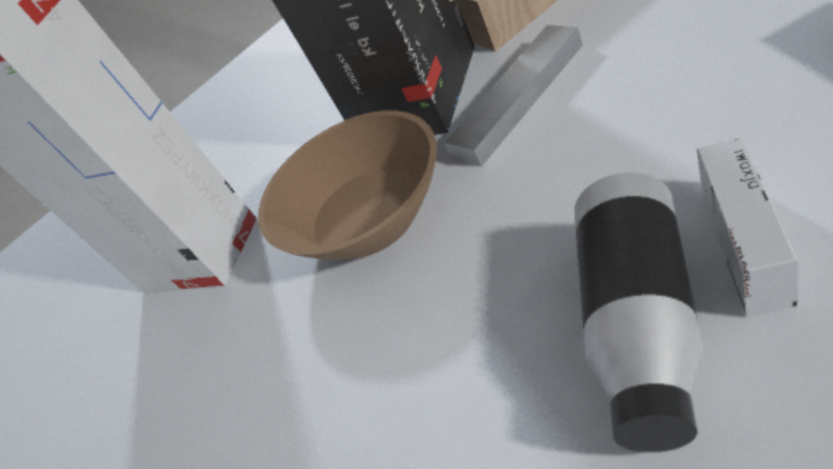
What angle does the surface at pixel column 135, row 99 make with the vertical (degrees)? 0
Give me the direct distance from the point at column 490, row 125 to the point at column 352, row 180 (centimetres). 10
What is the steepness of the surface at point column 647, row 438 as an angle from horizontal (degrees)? 90
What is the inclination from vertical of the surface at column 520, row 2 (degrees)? 0
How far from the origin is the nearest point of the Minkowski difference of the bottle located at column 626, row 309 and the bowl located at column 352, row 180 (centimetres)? 9
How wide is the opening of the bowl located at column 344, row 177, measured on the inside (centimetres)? 11
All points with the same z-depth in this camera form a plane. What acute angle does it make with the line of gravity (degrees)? 41
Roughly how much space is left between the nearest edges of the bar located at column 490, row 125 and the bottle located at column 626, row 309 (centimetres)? 10
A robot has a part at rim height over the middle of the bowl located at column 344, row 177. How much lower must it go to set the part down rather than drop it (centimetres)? 3
